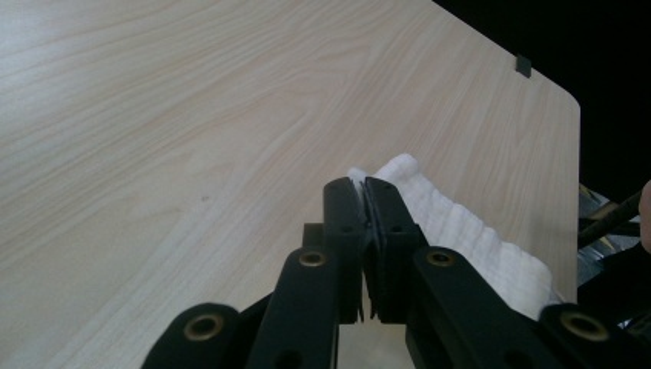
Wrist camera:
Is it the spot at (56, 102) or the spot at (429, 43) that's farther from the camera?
The spot at (429, 43)
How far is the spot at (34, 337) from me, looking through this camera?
~126 mm
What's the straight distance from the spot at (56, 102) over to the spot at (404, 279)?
~206 mm
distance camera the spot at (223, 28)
~262 mm
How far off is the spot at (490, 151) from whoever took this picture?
~294 mm
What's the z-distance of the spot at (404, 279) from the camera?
~76 mm
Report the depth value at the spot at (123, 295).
~143 mm
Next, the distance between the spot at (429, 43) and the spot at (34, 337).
~394 mm
